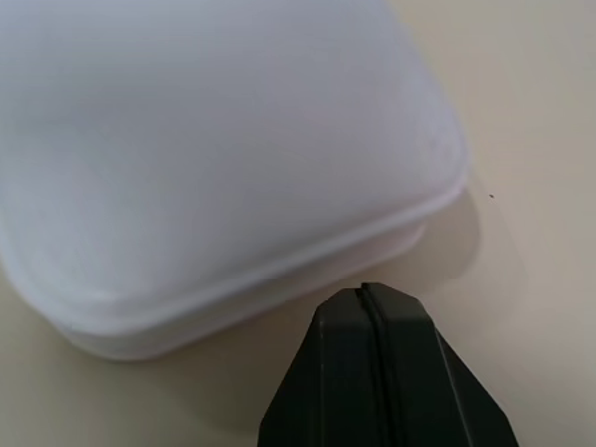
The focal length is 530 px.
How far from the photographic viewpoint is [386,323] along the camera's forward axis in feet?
0.23

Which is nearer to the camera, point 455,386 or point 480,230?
point 455,386

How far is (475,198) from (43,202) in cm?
8.4

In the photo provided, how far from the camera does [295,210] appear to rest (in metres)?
0.09

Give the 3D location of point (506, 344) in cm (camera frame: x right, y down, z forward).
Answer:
(4.2, 2.4, 10.2)

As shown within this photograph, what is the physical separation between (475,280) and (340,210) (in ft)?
0.12

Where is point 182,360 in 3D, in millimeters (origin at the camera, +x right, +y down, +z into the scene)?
(-19, 22, 84)

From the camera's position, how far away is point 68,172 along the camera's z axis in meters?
0.08

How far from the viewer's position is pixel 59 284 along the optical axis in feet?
0.26

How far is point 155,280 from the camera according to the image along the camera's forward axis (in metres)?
0.08

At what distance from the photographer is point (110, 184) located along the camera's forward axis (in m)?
0.08

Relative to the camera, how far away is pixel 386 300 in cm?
7.8

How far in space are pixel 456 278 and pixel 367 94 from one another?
4.1cm

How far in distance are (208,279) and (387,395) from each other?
34 millimetres

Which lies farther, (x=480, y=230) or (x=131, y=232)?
(x=480, y=230)

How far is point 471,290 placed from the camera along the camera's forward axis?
0.11m

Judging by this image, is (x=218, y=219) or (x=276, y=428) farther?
(x=218, y=219)

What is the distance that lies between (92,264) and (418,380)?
5.1 centimetres

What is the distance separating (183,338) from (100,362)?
13mm

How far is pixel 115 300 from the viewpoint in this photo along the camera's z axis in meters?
0.08

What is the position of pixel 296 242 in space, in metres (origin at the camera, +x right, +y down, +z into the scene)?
(0.000, 0.003, 0.087)
